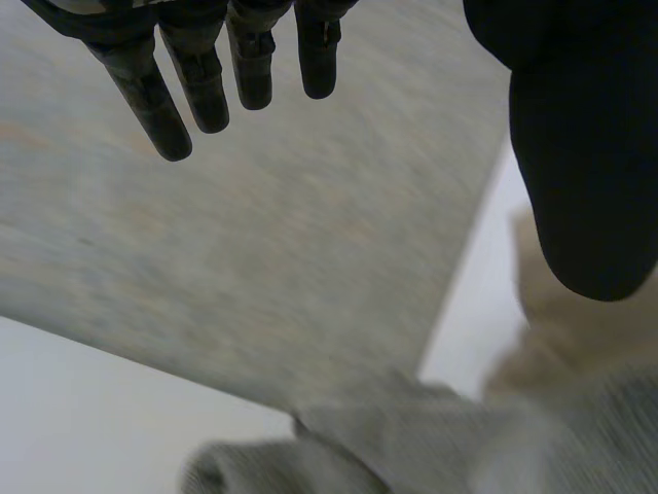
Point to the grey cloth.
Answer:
[411, 444]

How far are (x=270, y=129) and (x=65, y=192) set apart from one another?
26.8cm

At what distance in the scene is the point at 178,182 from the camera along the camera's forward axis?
0.51 metres

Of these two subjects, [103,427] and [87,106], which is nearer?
[103,427]

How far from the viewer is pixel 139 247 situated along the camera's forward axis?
20.10 inches

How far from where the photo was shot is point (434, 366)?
511mm

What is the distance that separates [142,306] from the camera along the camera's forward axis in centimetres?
51.5

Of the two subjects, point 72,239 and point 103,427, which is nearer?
point 103,427

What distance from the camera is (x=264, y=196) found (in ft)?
1.71

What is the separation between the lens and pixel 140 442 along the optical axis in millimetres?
425

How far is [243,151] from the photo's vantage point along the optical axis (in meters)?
0.52

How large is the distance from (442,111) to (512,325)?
300mm

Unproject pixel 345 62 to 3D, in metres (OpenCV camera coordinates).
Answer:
(0.021, -0.244, 0.521)

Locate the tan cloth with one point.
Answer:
(560, 341)

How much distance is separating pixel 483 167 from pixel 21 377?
610 mm

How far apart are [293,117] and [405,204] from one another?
0.18 m

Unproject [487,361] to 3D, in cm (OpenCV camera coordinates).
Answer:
(15.6, 11.0, 39.7)

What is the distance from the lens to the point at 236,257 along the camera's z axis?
0.52m
